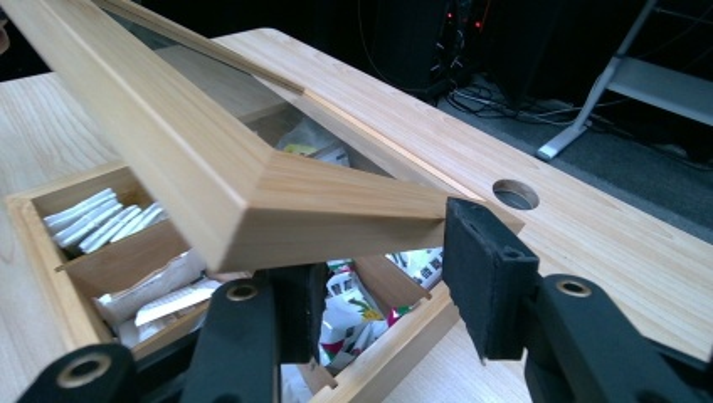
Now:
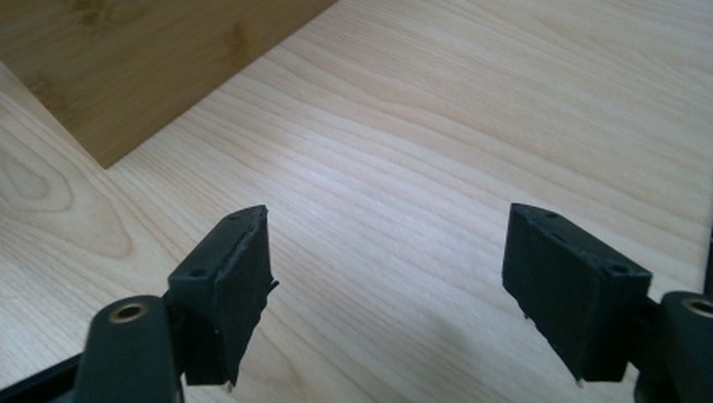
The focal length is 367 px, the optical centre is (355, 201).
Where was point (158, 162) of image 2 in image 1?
out of view
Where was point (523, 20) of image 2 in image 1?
out of view
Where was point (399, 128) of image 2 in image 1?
out of view
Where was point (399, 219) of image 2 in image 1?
out of view
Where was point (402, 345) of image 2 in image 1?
out of view
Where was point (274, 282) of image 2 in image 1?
out of view
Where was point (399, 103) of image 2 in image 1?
out of view
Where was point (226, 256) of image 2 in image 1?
on the gripper
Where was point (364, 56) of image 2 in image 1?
out of view
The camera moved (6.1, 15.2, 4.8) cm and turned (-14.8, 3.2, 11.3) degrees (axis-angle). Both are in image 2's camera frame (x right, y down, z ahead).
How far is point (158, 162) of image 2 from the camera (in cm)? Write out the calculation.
Same point in image 1: out of view, so can't triangulate
Depth by eye ≈ 15.8 cm
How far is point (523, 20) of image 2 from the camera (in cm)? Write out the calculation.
Same point in image 1: out of view, so can't triangulate
Depth by eye ≈ 21.8 cm
